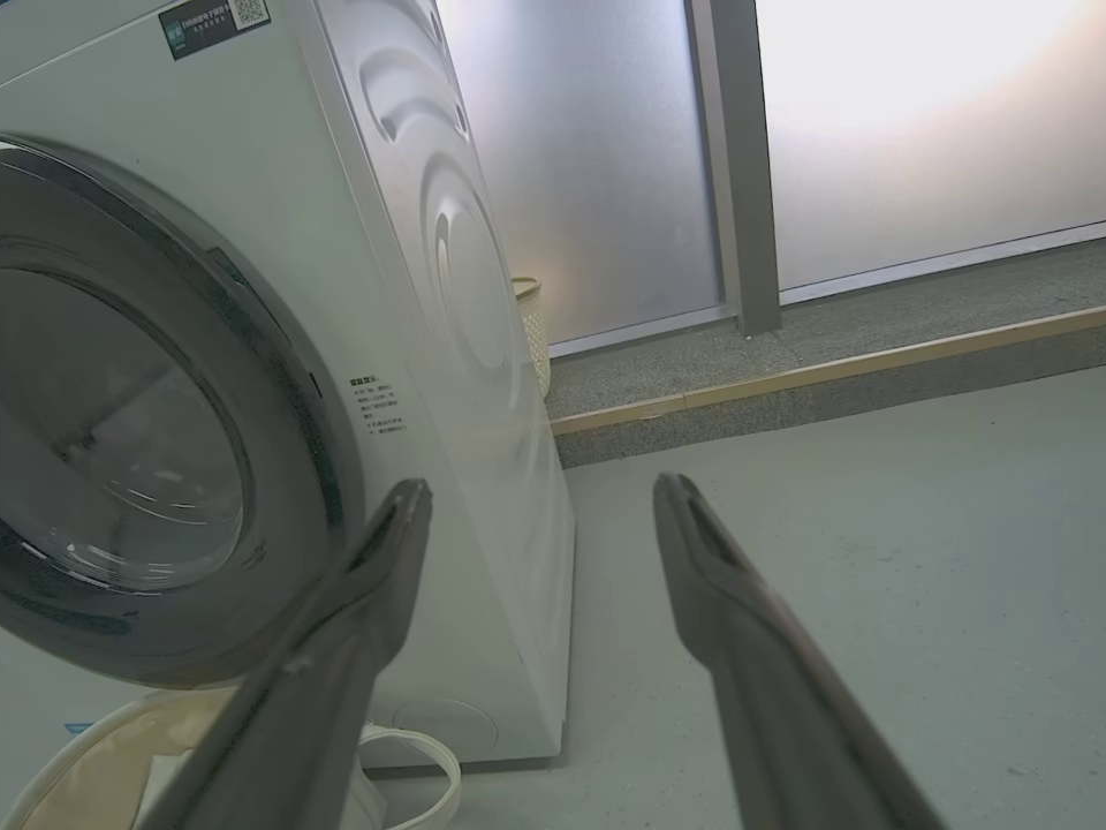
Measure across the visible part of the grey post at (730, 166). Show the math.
Physical span ≈ 11.6 cm
Edge pixels: (709, 169), (769, 163)
Span in the image = sqrt((769 - 709)^2 + (169 - 163)^2) = 60 px
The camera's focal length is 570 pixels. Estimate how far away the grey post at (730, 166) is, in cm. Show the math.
Depth = focal length * physical span / span in the image = 570 * 11.6 / 60 = 110.2 cm
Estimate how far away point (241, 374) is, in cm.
39.9
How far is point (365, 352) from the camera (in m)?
0.415
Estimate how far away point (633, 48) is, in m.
1.111
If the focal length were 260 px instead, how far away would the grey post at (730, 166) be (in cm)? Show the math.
Depth = focal length * physical span / span in the image = 260 * 11.6 / 60 = 50.3 cm
